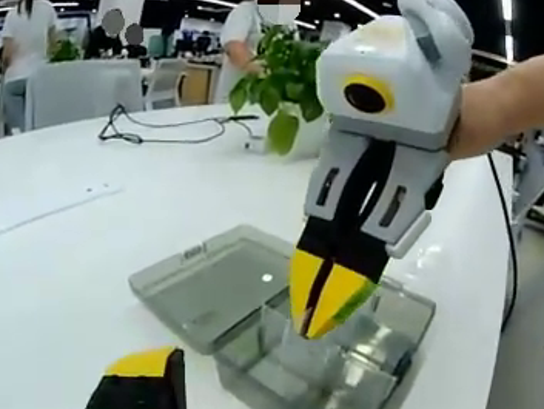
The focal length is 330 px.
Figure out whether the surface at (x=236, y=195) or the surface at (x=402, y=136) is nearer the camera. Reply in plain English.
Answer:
That's the surface at (x=402, y=136).
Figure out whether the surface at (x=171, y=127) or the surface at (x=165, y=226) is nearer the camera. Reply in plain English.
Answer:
That's the surface at (x=165, y=226).
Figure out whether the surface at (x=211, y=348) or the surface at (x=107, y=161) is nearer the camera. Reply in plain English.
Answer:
That's the surface at (x=211, y=348).
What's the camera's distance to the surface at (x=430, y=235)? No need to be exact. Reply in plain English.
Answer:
That's 19 inches.
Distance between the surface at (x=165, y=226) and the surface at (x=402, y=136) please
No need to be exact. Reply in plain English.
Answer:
About 13 inches apart.
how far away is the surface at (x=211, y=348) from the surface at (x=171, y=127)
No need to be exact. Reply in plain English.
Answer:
My estimate is 32 inches.
